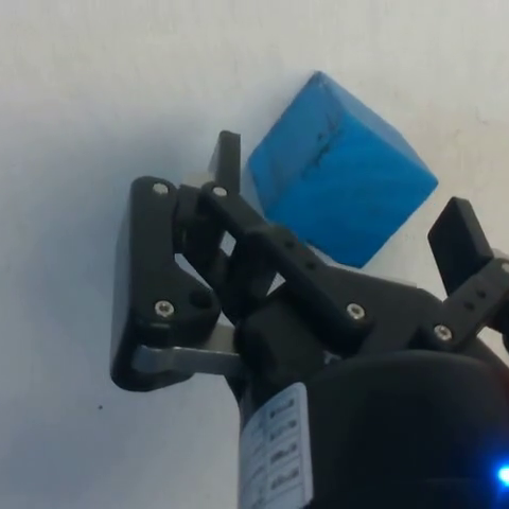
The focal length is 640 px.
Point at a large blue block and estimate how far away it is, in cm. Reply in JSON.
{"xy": [337, 175], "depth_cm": 23.9}
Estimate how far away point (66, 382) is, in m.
0.34
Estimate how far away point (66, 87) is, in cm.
26.4
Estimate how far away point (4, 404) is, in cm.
34.7
